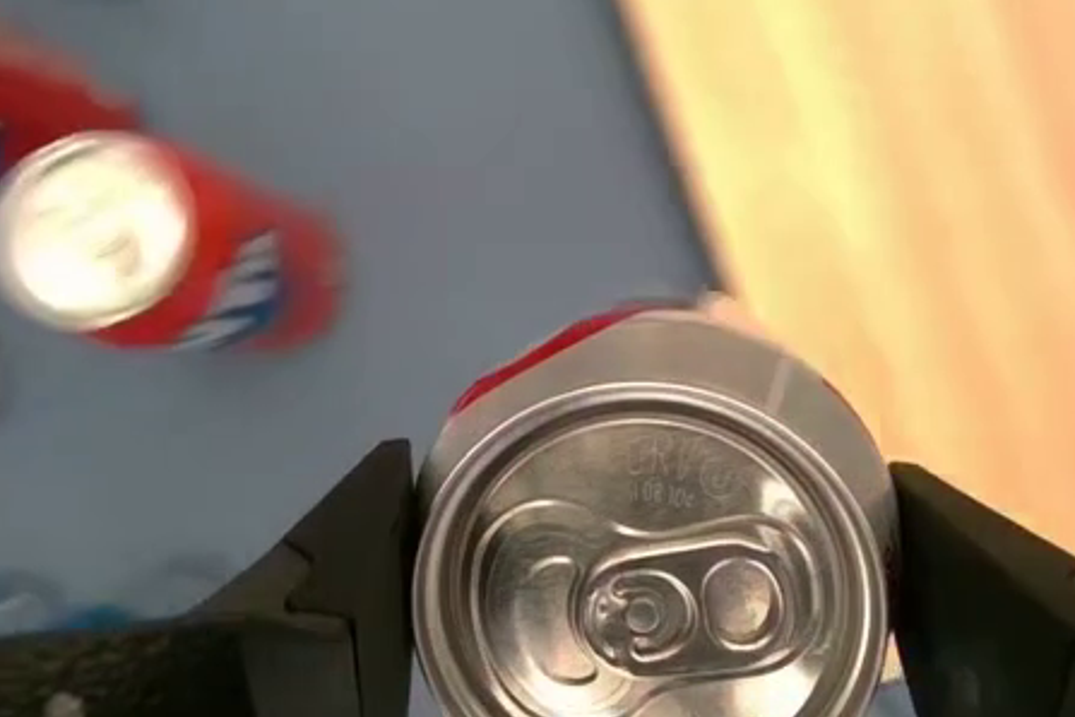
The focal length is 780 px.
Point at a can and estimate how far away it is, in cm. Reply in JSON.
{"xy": [657, 540], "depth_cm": 8.8}
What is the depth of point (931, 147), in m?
0.296
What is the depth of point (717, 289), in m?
0.338
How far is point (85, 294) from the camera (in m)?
0.222
